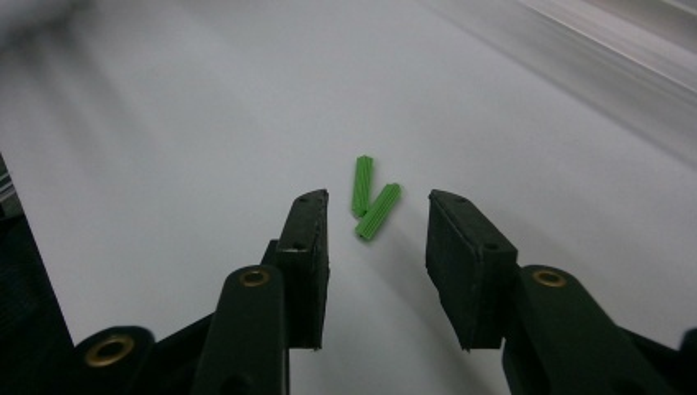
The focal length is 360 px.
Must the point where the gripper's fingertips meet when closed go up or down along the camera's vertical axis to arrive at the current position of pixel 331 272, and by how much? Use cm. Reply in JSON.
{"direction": "down", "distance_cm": 2.2}

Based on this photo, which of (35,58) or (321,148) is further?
(35,58)

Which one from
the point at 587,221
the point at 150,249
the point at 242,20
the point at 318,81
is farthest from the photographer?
the point at 242,20

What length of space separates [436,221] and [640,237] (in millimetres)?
82

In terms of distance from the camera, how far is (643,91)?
0.146m

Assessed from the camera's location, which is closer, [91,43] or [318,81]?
[318,81]

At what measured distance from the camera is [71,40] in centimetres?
22.0

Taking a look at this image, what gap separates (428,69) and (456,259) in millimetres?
114

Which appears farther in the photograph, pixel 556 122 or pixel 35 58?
pixel 35 58

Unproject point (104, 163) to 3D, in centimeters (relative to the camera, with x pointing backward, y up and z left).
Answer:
(-17.3, 1.6, 11.9)

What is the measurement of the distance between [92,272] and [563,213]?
0.188m

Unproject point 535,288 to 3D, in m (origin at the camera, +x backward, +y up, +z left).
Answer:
(-0.065, -0.017, -0.034)

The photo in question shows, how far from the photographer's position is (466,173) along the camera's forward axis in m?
0.142

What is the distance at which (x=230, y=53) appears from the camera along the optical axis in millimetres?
194

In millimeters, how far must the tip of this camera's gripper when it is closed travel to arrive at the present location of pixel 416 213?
32

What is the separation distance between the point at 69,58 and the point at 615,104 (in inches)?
11.34

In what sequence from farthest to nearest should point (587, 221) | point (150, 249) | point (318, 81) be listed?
1. point (318, 81)
2. point (150, 249)
3. point (587, 221)

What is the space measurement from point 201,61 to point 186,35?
2.7 centimetres

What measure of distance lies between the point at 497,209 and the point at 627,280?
0.046 m

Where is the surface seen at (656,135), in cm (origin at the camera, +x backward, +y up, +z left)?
(-13.7, 2.4, -11.9)

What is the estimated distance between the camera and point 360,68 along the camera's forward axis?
17.5cm

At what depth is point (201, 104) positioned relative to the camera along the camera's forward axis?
18.1 centimetres

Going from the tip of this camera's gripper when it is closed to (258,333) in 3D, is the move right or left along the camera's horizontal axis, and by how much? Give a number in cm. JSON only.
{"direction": "left", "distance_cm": 2.2}

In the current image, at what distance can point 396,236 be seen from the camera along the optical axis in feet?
0.445

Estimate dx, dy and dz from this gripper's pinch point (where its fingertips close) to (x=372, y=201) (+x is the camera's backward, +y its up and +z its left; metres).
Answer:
(-0.031, 0.005, -0.001)

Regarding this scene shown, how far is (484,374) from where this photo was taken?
0.368 feet

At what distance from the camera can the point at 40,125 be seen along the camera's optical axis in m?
0.192
